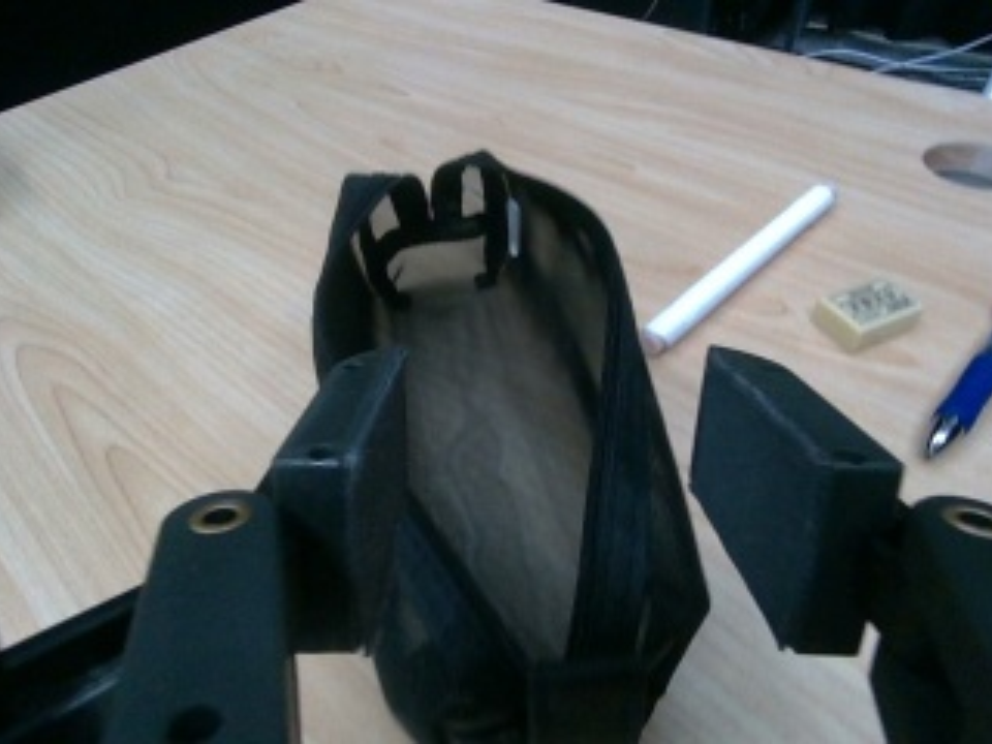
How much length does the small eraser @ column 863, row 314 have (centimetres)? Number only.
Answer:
3.6
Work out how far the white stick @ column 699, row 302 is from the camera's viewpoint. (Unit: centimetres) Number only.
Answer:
27.1
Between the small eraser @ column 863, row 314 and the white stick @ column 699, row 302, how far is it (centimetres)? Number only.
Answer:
6.1
